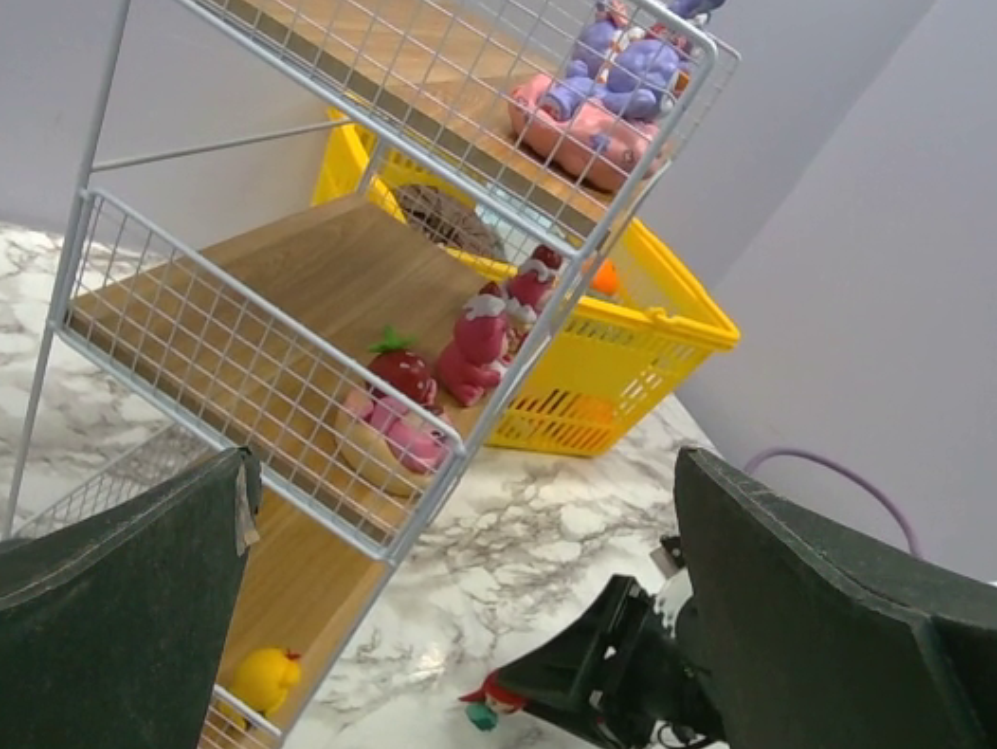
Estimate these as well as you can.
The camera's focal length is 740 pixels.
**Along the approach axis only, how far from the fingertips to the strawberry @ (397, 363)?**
146 mm

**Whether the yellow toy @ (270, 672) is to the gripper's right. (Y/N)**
N

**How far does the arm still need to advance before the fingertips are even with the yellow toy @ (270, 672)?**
68 mm

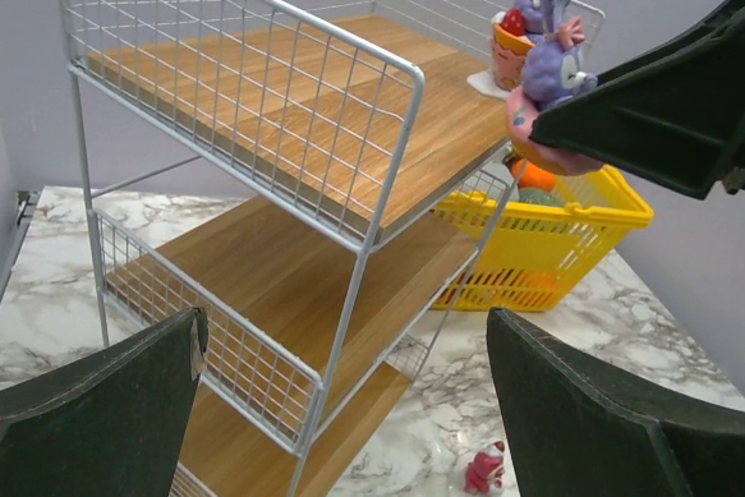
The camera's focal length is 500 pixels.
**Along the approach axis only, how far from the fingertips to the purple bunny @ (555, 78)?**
140 mm

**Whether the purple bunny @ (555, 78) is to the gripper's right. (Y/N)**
Y

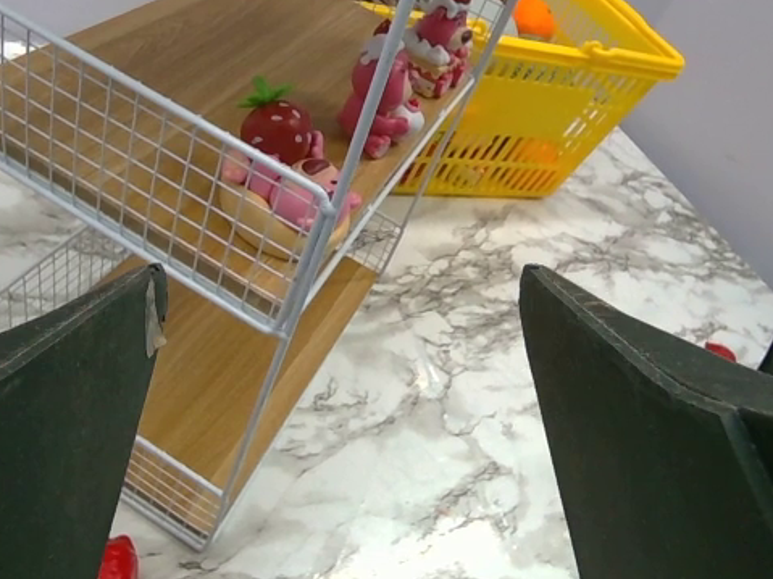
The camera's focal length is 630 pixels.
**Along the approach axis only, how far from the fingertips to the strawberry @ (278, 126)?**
112 mm

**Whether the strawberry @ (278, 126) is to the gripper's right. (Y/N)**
N

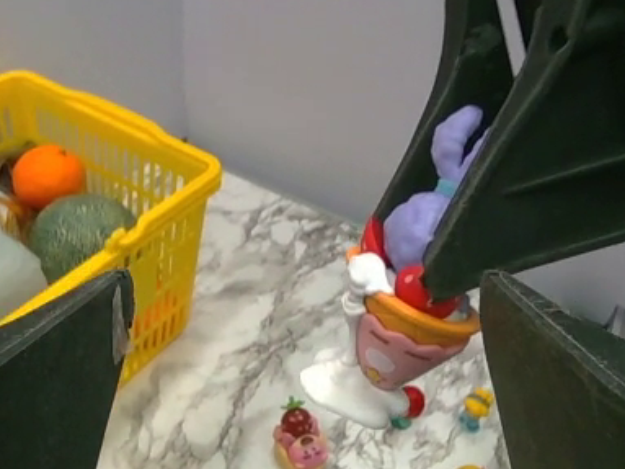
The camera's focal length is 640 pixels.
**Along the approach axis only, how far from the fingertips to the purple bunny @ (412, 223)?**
44 mm

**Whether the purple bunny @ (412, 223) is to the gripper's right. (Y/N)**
Y

